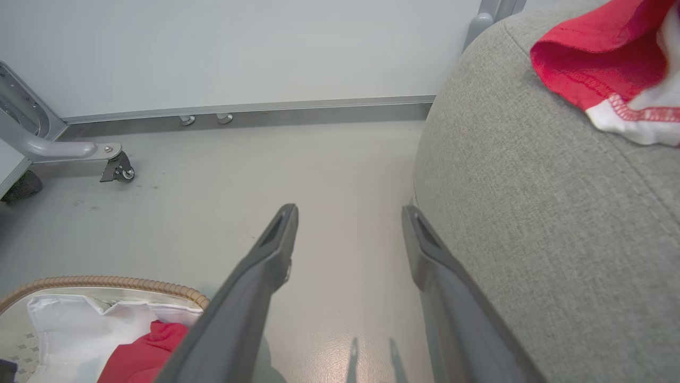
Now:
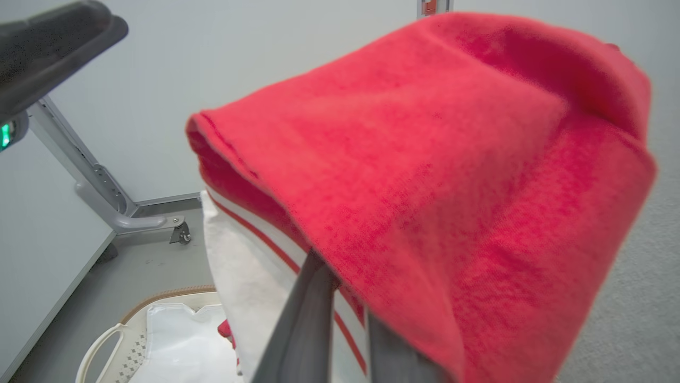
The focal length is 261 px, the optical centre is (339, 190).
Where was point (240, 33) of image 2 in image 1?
out of view
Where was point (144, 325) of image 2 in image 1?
[29, 322]
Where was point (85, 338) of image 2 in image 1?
out of view
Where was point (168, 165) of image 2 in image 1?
[93, 66]
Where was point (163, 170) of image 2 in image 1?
[89, 74]
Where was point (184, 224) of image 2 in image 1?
[121, 156]
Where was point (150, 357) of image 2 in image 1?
[46, 363]
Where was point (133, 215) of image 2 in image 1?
[59, 136]
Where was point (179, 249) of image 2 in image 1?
[117, 189]
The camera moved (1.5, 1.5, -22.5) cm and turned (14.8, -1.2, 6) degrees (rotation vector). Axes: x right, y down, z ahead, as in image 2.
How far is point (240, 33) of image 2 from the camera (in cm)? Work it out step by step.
In image 1: out of view, so can't triangulate
Estimated depth ≈ 58.5 cm
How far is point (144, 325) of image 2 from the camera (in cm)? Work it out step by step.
In image 1: (29, 322)
Lens distortion: too large to triangulate
Estimated depth ≈ 46.3 cm
